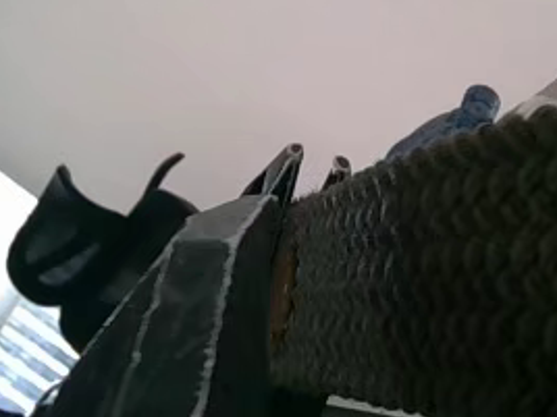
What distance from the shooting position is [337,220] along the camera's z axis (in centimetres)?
10.7

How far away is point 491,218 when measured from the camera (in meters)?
0.077

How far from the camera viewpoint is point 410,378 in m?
0.088

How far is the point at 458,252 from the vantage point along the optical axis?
0.081m

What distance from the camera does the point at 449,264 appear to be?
0.083m

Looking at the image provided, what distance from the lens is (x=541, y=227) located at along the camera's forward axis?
71 millimetres

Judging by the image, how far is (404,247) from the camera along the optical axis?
0.091 m

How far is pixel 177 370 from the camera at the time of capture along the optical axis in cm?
6.7

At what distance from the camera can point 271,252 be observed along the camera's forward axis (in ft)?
0.338
